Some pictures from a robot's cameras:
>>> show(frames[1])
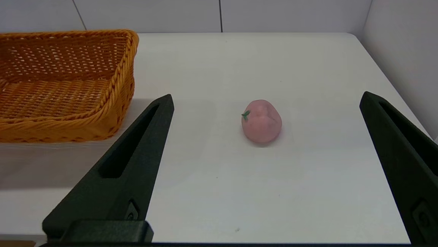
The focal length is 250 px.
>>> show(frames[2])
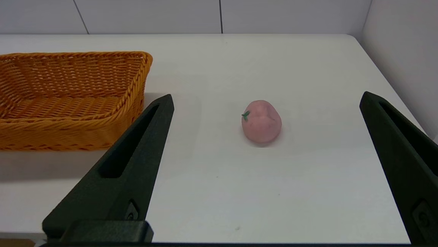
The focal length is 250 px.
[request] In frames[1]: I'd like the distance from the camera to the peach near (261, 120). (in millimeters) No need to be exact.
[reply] The depth is 440 mm.
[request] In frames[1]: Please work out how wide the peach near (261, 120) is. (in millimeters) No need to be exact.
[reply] Looks like 78 mm.
